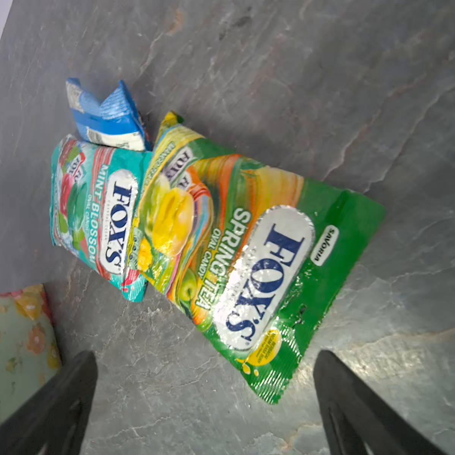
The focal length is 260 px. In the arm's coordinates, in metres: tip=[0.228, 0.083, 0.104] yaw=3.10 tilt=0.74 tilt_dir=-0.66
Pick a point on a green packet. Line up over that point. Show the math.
Green packet: at (250, 276)
Spot straight below the gripper: (280, 303)
Offset right in the image ≈ -0.017 m
Offset up in the image ≈ 0.014 m
Image right, in the arm's axes = (cos(yaw), sin(yaw)) = (cos(3.10), sin(3.10)) = (-0.999, 0.042)
Image up, in the arm's axes = (-sin(yaw), cos(yaw)) = (-0.042, -0.999)
Move = offset right × image right + offset up × image up = -0.017 × (-0.999, 0.042) + 0.014 × (-0.042, -0.999) = (0.016, -0.015) m
Goal = tip + move = (0.228, 0.083) + (0.016, -0.015) = (0.244, 0.068) m
Length of the move = √(0.016² + (-0.015)²) = 0.022 m
Lined up before the move (within 0.02 m)? 0.022 ≥ 0.02, so no
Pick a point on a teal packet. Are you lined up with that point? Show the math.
Teal packet: at (97, 212)
Spot straight below the gripper: (280, 303)
Offset right in the image ≈ -0.180 m
Offset up in the image ≈ 0.049 m
Image right, in the arm's axes = (cos(yaw), sin(yaw)) = (cos(3.10), sin(3.10)) = (-0.999, 0.042)
Image up, in the arm's axes = (-sin(yaw), cos(yaw)) = (-0.042, -0.999)
Move = offset right × image right + offset up × image up = -0.180 × (-0.999, 0.042) + 0.049 × (-0.042, -0.999) = (0.178, -0.057) m
Goal = tip + move = (0.228, 0.083) + (0.178, -0.057) = (0.406, 0.026) m
Length of the move = √(0.178² + (-0.057)²) = 0.187 m
Lined up (within 0.02 m)? 0.187 ≥ 0.02, so no
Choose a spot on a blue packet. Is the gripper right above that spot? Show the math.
Blue packet: at (109, 115)
Spot straight below the gripper: (280, 303)
Offset right in the image ≈ -0.145 m
Offset up in the image ≈ 0.128 m
Image right, in the arm's axes = (cos(yaw), sin(yaw)) = (cos(3.10), sin(3.10)) = (-0.999, 0.042)
Image up, in the arm's axes = (-sin(yaw), cos(yaw)) = (-0.042, -0.999)
Move = offset right × image right + offset up × image up = -0.145 × (-0.999, 0.042) + 0.128 × (-0.042, -0.999) = (0.139, -0.134) m
Goal = tip + move = (0.228, 0.083) + (0.139, -0.134) = (0.367, -0.051) m
Length of the move = √(0.139² + (-0.134)²) = 0.193 m
Lined up (within 0.02 m)? 0.193 ≥ 0.02, so no
